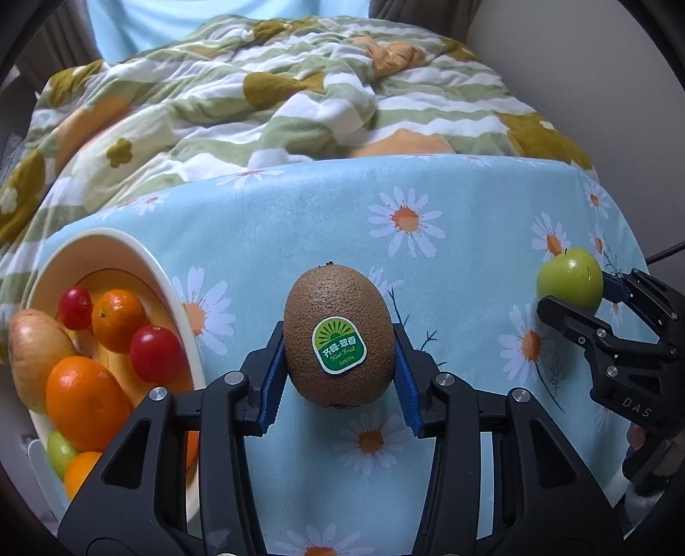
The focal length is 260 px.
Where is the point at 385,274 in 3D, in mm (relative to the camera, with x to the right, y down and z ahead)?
(27, 8, 159)

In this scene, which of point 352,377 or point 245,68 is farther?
point 245,68

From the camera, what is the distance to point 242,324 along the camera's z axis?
142 millimetres

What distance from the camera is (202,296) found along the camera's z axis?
0.476 feet

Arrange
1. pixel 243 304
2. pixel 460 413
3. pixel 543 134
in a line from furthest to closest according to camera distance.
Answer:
pixel 543 134
pixel 243 304
pixel 460 413

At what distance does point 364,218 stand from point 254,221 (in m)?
0.073

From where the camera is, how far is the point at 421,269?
0.162 meters

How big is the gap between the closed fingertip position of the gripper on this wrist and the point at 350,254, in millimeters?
51

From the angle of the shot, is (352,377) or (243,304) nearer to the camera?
(352,377)

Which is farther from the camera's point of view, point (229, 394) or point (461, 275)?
point (461, 275)

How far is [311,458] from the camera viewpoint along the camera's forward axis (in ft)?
0.383

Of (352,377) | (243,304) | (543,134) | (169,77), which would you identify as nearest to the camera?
(352,377)

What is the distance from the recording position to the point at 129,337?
0.105 m

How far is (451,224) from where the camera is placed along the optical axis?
0.578 ft

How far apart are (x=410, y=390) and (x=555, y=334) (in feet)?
0.540

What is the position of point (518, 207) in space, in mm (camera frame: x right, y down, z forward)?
(156, -48, 190)

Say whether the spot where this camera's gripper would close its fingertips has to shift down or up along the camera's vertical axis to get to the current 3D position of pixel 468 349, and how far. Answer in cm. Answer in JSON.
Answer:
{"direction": "down", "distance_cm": 2.0}

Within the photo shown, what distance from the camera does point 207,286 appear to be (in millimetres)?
148

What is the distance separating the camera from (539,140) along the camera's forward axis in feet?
1.236

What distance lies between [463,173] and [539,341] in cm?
15.0

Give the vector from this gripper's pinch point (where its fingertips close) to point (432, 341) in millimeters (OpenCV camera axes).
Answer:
(55, 13, 15)

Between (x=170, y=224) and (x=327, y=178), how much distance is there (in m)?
0.120

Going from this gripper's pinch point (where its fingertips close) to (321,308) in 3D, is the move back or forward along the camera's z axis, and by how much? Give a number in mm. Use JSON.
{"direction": "back", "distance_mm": 30}

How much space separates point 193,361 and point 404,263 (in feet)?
0.431

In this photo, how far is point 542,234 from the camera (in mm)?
182

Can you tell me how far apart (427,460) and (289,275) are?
0.472 feet

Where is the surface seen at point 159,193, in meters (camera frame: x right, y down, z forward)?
(-0.157, -0.059, 0.183)
